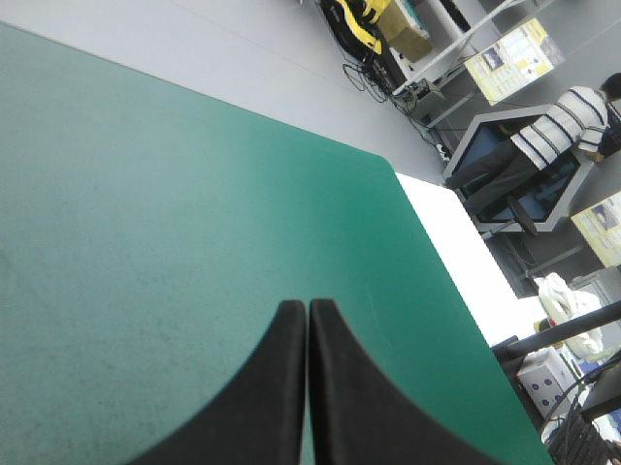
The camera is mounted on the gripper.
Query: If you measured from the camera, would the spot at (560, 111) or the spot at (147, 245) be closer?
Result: The closer one is the spot at (147, 245).
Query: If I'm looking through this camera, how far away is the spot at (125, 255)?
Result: Depth: 42.2 centimeters.
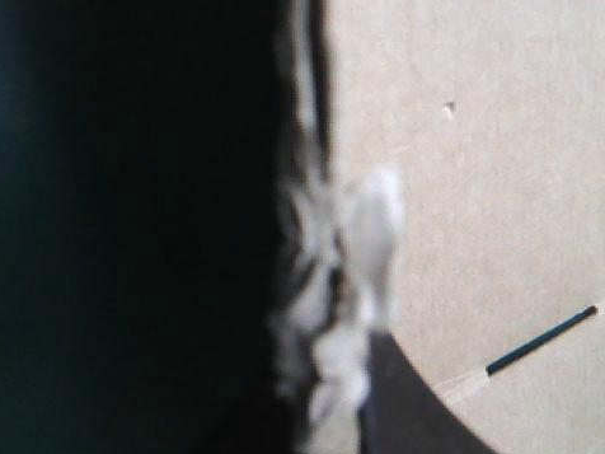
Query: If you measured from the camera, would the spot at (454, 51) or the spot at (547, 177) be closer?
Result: The closer one is the spot at (454, 51).
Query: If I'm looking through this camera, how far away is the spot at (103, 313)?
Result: Depth: 14.5 centimeters.
